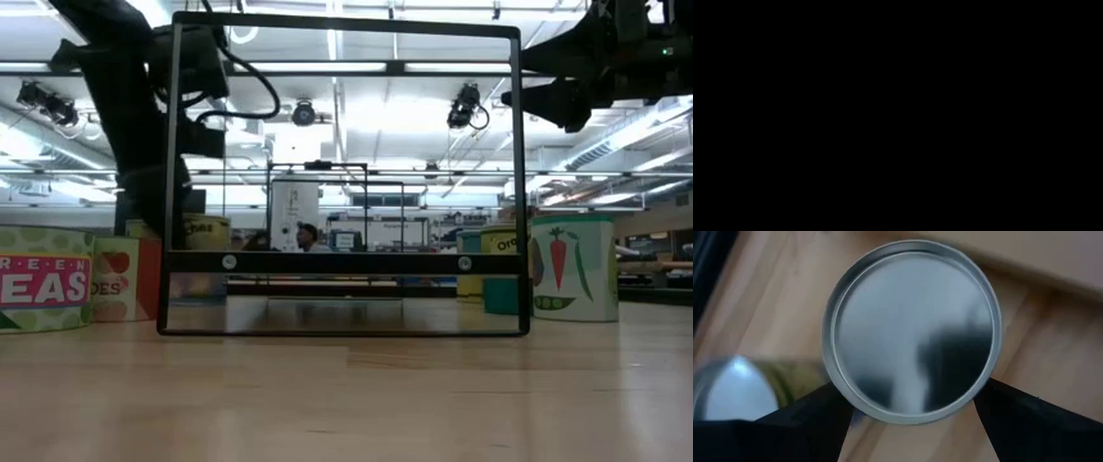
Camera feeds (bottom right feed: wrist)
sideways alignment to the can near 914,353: Left: 4 mm
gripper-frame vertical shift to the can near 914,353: Up: 27 mm
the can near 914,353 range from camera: 77 mm
